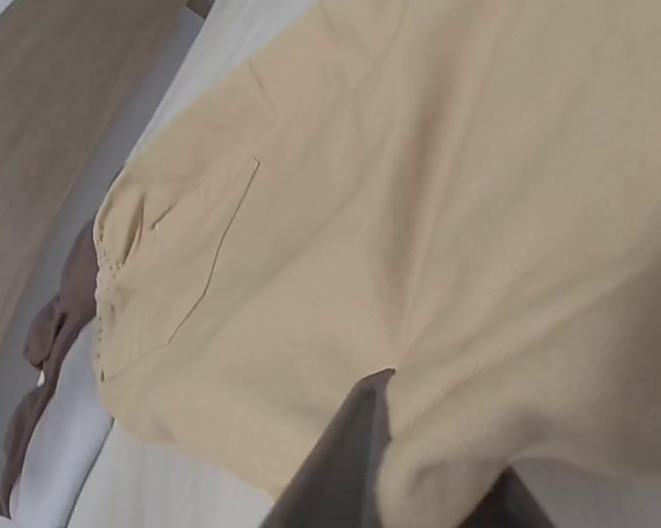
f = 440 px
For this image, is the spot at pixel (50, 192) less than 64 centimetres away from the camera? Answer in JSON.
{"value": false}
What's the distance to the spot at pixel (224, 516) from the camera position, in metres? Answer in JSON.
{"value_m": 0.204}
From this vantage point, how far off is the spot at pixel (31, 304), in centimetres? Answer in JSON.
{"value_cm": 86.4}
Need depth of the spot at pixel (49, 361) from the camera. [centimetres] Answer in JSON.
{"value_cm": 52.0}
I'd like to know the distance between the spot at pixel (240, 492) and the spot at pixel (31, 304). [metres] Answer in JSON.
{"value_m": 0.881}
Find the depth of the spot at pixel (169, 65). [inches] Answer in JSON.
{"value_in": 44.7}
